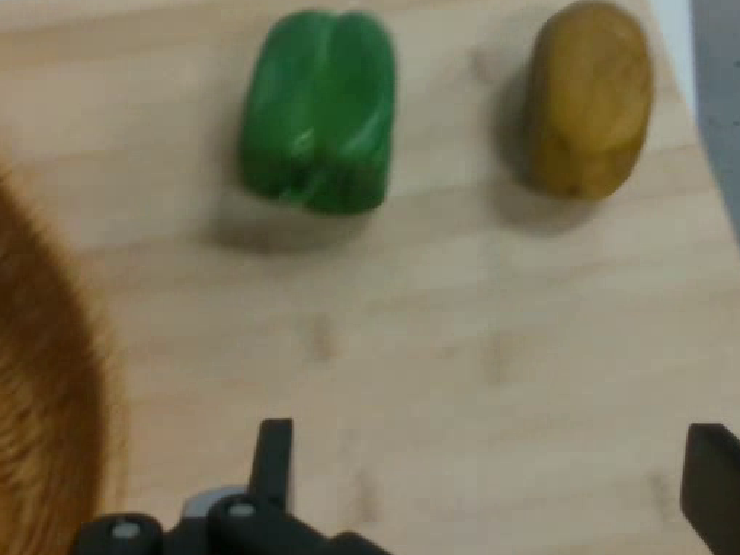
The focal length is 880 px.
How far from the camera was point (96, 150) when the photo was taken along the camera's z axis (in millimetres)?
400

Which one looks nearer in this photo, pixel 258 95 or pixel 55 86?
pixel 258 95

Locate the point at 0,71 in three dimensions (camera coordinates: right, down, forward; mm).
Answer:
(-171, -96, 407)

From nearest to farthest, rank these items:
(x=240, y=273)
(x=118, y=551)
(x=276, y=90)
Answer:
(x=118, y=551) < (x=276, y=90) < (x=240, y=273)

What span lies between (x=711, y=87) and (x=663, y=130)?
0.787 m

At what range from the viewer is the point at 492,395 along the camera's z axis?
0.381m

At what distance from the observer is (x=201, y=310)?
382 millimetres

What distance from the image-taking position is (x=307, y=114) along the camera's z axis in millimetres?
344

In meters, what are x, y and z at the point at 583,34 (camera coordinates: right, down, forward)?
(0.090, -0.103, 0.381)

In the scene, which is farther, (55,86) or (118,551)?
(55,86)

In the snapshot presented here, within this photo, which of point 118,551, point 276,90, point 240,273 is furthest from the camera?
point 240,273

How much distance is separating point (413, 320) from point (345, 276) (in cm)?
3.6

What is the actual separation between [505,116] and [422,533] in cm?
19.6

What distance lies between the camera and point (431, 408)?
37.7cm

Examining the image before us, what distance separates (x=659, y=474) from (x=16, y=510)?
0.264m

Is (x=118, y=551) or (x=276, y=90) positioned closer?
(x=118, y=551)

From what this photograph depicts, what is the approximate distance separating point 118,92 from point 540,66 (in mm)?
192

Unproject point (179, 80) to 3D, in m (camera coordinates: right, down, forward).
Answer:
(-0.090, -0.093, 0.414)

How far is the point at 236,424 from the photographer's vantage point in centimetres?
36.9

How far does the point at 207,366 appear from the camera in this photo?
1.229 feet

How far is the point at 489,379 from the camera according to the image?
1.256ft

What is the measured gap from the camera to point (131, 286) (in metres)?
0.382

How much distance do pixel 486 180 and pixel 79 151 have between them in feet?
0.614
